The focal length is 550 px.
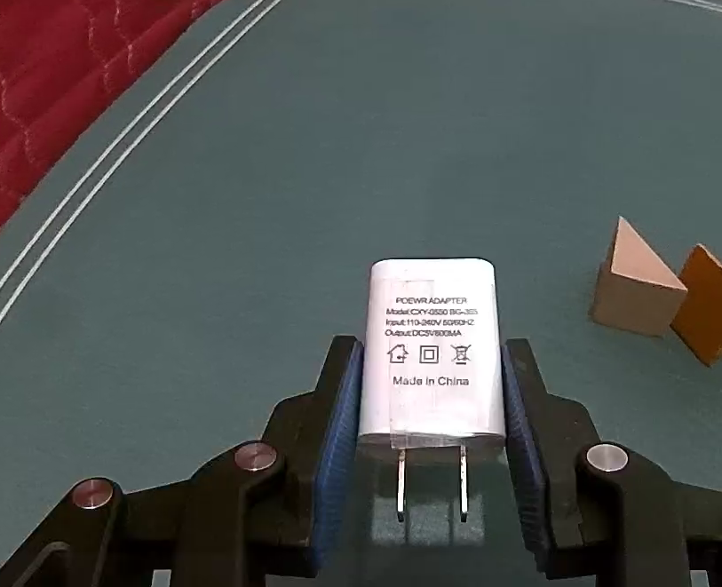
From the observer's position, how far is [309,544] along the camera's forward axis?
0.071 metres

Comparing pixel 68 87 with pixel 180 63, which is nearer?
pixel 68 87

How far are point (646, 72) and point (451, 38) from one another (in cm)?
12.9

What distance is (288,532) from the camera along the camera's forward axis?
0.238 feet

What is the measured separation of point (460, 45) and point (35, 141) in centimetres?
26.8

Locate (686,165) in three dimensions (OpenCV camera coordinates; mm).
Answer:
(161, -60, 231)

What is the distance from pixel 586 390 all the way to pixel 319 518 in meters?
0.126

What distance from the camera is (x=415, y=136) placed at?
0.861 feet

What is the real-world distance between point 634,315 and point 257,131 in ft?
0.672

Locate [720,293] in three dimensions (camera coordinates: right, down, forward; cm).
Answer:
(11.6, 0.4, 15.1)

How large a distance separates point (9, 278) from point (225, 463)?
0.214 meters

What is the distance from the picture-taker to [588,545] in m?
0.065

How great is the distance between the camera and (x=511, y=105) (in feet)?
0.892

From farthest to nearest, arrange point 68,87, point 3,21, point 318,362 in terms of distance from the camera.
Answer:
point 68,87 → point 3,21 → point 318,362

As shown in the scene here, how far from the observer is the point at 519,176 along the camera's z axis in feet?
0.781

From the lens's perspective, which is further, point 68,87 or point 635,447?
point 68,87

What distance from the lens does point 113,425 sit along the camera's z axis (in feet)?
0.592

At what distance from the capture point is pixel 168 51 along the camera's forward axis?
1.120ft

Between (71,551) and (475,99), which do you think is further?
(475,99)

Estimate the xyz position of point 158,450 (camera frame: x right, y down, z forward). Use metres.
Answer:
(-0.069, 0.055, 0.174)

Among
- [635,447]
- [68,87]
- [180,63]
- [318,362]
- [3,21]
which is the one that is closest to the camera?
[635,447]

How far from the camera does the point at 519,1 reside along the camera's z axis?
1.155 ft

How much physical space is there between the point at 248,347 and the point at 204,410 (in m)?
0.029
